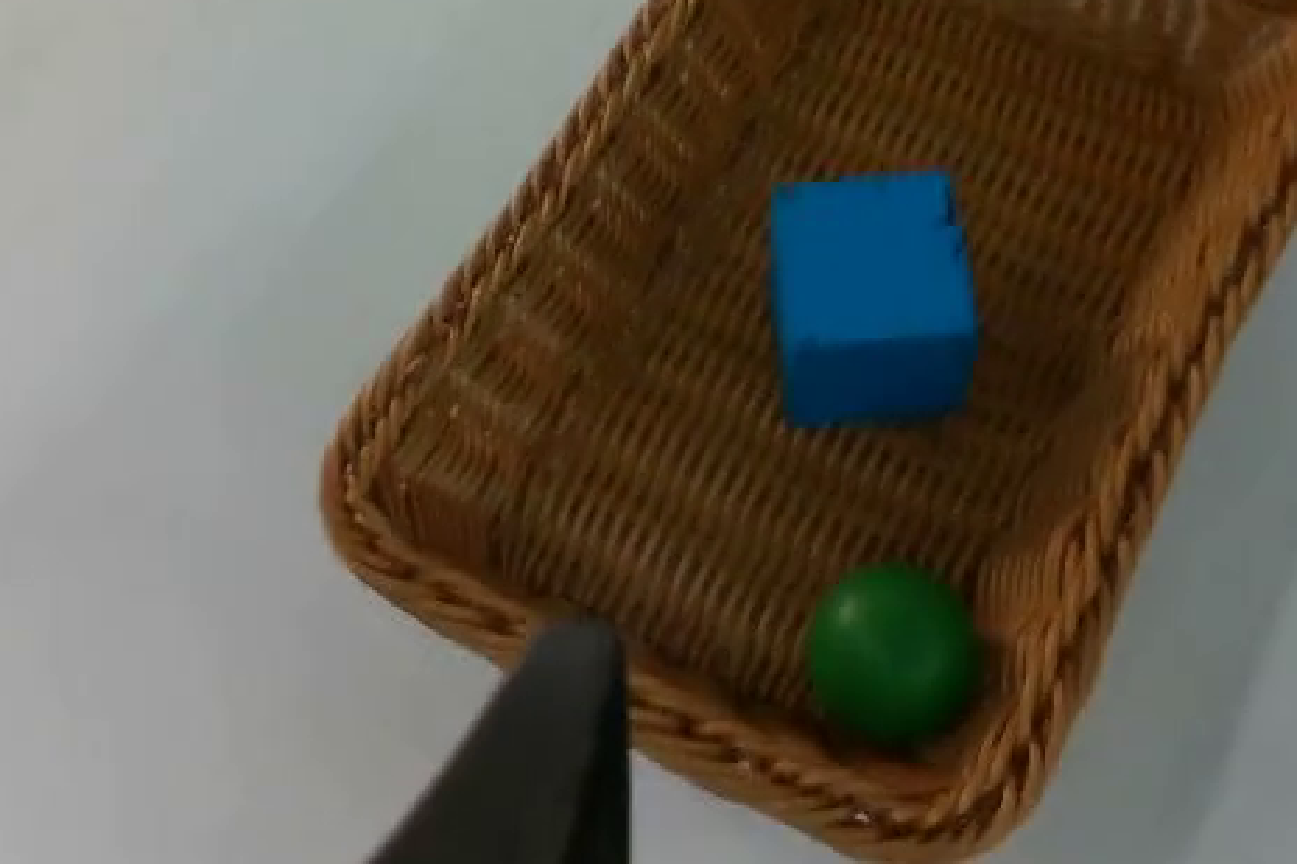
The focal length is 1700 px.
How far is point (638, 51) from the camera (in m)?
0.488
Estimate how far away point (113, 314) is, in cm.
53.0
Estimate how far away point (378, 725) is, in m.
0.464
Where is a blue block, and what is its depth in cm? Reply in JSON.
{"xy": [876, 308], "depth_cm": 43.9}
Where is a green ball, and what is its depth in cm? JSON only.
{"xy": [893, 638], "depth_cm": 41.2}
